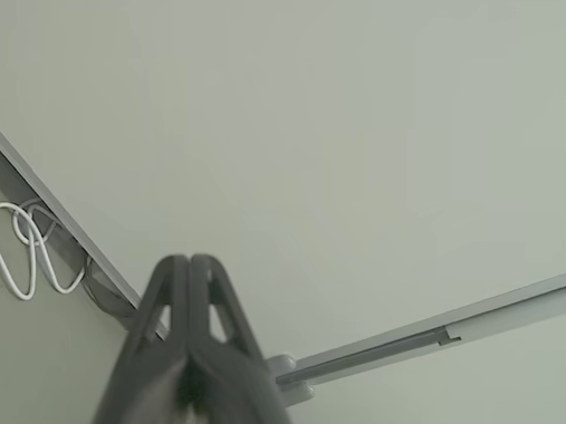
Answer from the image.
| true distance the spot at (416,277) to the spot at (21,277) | 59 centimetres. |
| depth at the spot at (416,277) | 86 centimetres. |
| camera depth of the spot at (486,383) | 98 centimetres. |
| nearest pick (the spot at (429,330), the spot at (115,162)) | The spot at (115,162). |
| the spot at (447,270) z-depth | 85 centimetres. |
